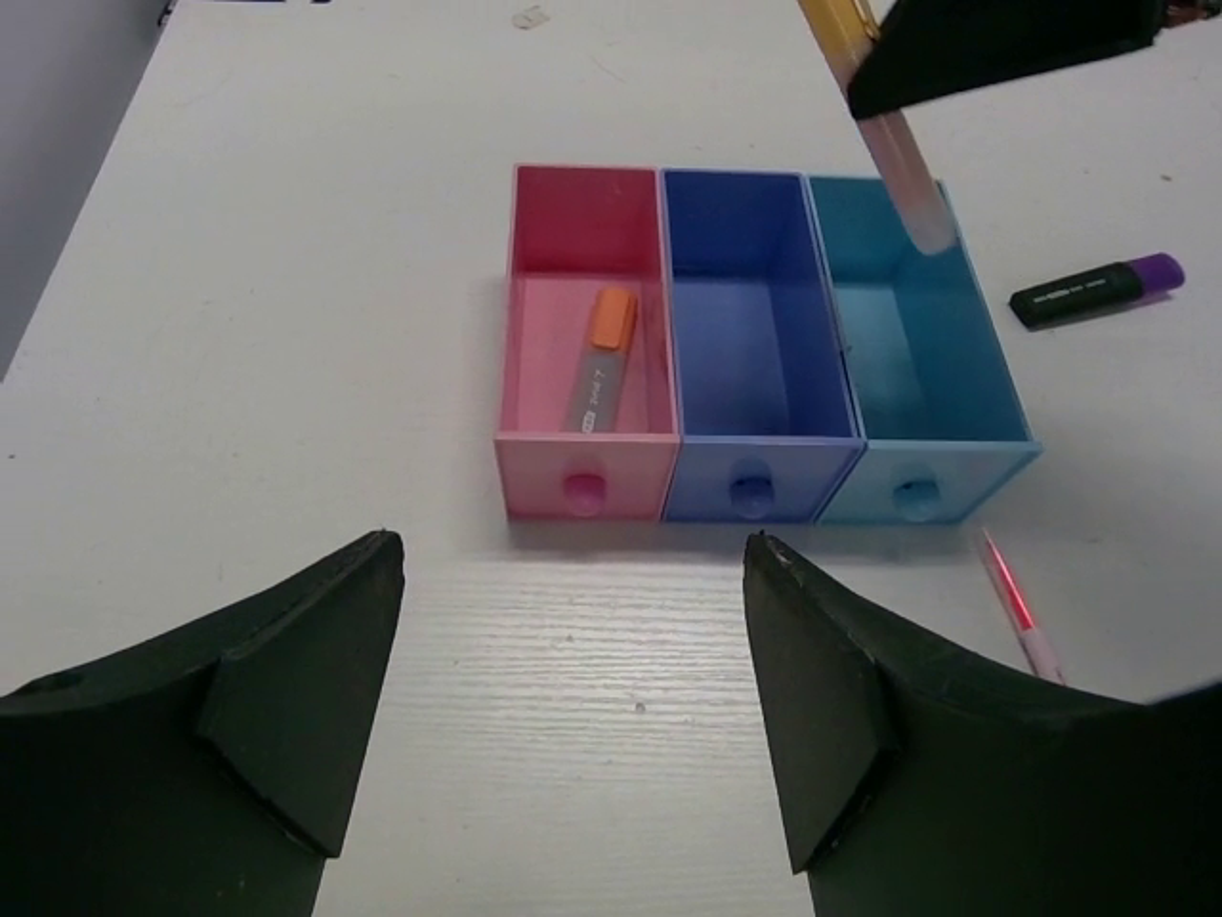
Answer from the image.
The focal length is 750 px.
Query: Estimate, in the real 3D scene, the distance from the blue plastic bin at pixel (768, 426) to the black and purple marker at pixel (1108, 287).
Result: About 23.0 cm.
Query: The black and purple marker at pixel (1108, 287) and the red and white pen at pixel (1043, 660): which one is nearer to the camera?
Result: The red and white pen.
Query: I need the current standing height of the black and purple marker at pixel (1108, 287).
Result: About 1.6 cm.
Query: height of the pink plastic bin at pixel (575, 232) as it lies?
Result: About 7.4 cm.
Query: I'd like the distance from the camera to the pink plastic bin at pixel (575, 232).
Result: About 41.3 cm.
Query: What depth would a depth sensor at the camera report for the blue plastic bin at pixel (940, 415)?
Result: About 37.9 cm.
